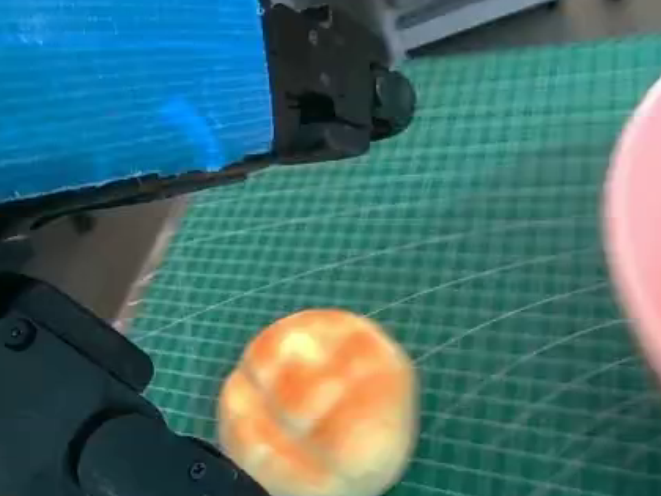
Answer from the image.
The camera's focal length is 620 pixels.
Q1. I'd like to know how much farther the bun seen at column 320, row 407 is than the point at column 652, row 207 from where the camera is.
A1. 3.8 centimetres

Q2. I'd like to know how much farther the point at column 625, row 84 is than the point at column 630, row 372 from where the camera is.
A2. 8.7 centimetres

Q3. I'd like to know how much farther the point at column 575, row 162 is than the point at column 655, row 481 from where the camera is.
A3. 9.2 centimetres

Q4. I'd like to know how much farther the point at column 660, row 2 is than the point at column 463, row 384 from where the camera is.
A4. 109.4 centimetres

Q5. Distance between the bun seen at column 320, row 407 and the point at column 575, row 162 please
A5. 17.7 centimetres

